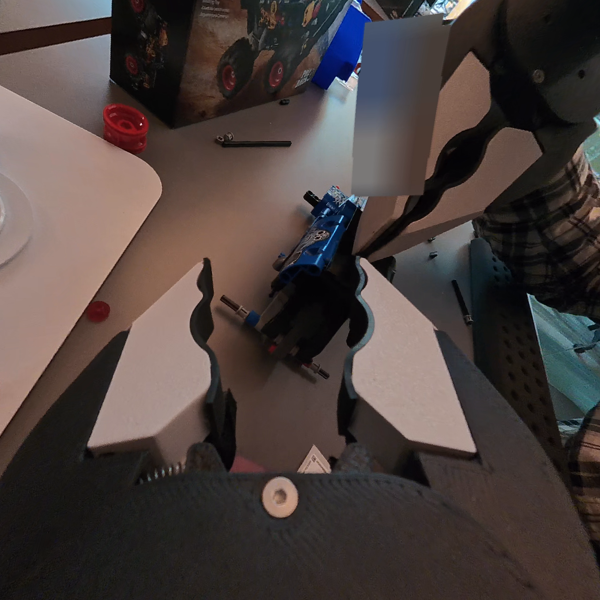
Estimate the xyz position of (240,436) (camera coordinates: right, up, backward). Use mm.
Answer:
(-37, -81, -176)

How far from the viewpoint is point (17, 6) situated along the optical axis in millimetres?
228

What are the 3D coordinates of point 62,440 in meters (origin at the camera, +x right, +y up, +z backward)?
(-0.050, -0.029, -0.059)

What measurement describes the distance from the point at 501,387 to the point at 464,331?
0.229 ft

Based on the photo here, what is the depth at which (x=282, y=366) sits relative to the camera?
0.694 ft

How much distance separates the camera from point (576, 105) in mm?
148

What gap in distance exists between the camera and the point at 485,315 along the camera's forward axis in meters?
0.369

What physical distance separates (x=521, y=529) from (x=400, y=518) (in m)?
0.021

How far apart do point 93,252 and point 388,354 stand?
183mm

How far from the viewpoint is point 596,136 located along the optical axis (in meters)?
3.307

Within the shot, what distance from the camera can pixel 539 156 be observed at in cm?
15.3

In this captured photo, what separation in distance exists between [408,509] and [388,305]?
0.063 metres

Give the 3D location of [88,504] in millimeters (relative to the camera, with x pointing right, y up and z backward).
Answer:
(-37, -36, -50)

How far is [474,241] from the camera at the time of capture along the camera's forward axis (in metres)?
0.462

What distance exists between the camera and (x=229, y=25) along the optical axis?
0.223 m

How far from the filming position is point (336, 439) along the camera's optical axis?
20.9cm

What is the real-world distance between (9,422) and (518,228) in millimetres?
416

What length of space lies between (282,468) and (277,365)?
0.206ft
